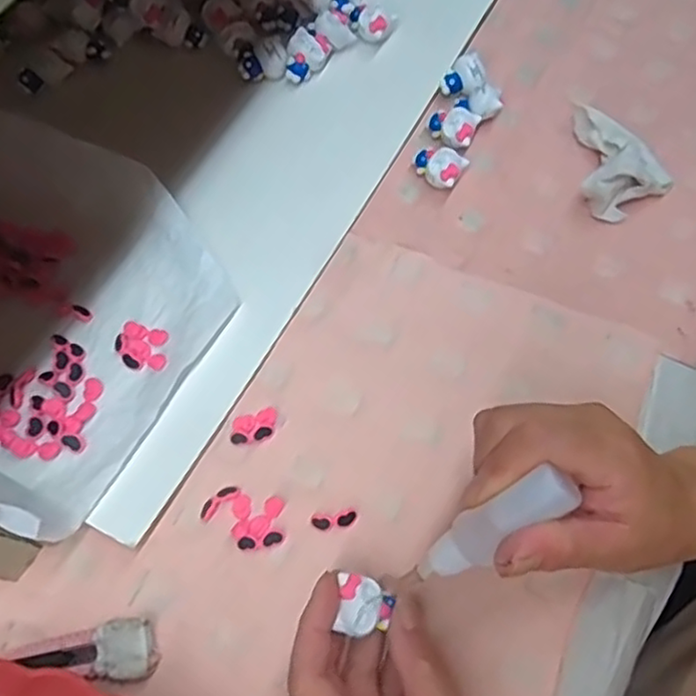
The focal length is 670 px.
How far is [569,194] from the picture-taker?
1.389ft

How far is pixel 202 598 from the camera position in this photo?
13.55 inches

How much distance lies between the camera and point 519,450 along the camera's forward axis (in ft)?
0.839

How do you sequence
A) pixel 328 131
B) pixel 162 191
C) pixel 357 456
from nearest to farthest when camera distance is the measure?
pixel 357 456 < pixel 162 191 < pixel 328 131

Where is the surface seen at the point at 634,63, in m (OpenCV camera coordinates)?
(0.209, -0.206, 0.471)

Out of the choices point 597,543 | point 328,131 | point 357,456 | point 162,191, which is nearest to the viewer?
point 597,543

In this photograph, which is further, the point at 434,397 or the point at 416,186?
the point at 416,186

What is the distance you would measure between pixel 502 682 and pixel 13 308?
0.337 m

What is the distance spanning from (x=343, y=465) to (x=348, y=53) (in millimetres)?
292

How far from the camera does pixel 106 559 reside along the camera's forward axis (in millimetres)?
356

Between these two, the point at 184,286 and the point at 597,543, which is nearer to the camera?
the point at 597,543

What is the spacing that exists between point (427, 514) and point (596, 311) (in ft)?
0.509

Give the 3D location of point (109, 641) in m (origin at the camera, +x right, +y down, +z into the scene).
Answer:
(-0.112, 0.139, 0.328)

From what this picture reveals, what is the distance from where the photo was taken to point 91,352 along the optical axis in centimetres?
38.9

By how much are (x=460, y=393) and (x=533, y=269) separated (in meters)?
0.093

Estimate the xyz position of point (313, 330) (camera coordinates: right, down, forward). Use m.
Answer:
(-0.019, -0.010, 0.401)

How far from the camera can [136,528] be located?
35.1 cm

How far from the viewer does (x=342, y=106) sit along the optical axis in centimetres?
46.6

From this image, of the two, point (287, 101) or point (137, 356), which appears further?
point (287, 101)

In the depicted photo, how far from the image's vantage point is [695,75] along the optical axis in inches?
18.30

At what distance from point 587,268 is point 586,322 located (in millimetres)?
37

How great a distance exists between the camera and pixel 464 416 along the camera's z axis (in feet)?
1.224

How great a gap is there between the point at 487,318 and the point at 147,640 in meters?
0.247
